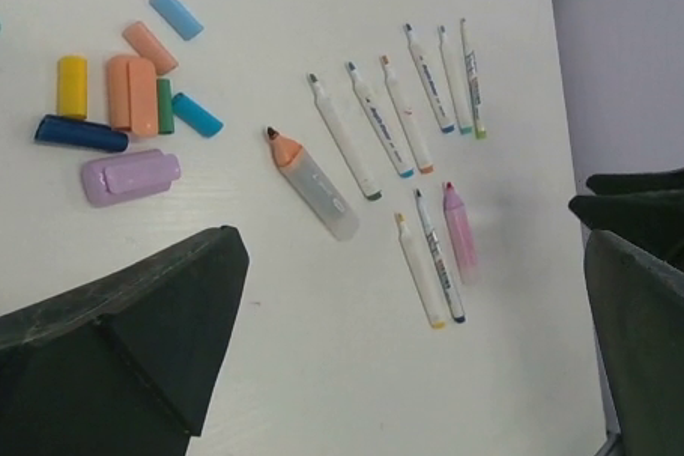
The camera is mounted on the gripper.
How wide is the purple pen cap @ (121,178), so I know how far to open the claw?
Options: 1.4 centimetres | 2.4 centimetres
2.4 centimetres
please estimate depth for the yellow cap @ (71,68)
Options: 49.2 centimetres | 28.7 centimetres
28.7 centimetres
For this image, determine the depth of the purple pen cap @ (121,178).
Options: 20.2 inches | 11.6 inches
11.6 inches
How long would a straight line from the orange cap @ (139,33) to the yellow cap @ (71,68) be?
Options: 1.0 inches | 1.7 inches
1.7 inches
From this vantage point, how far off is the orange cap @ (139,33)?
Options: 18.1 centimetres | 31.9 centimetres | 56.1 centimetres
31.9 centimetres
